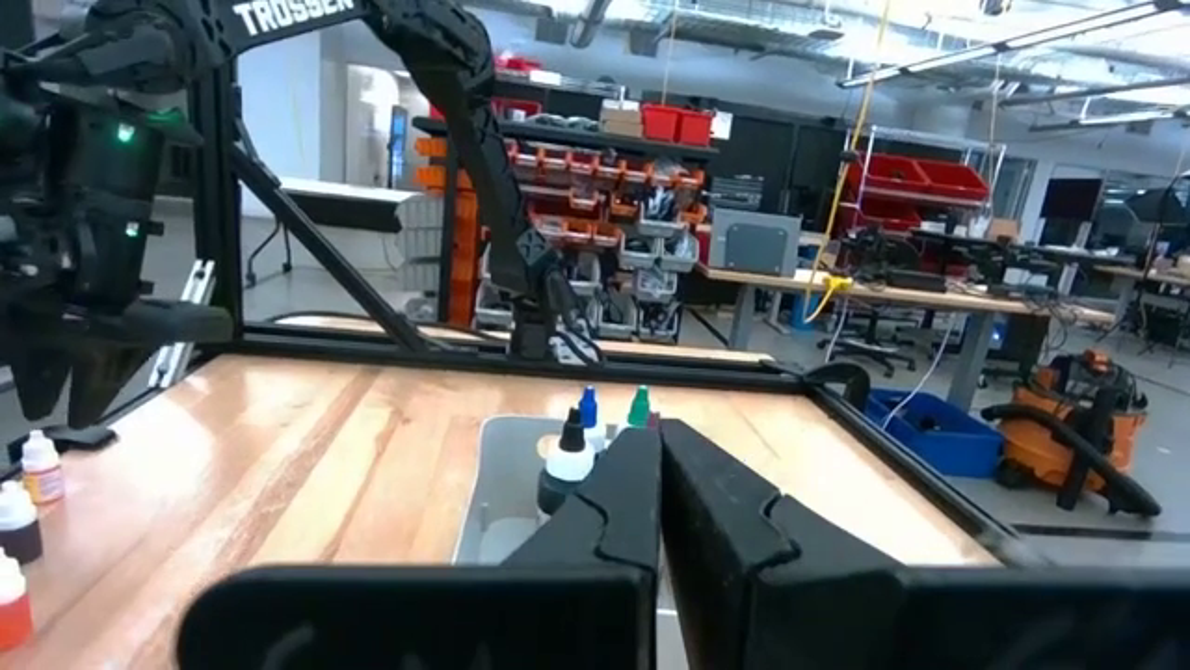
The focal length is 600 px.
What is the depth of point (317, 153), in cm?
450.6
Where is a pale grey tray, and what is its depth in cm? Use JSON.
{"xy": [502, 510], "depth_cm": 43.1}
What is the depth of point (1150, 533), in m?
2.190
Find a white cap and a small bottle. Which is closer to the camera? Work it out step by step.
White cap: at (19, 510), depth ≈ 33.6 cm
Small bottle: at (43, 477), depth ≈ 38.9 cm
Depths: 33.6 < 38.9
Closer to the camera: white cap
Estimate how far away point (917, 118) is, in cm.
499.8
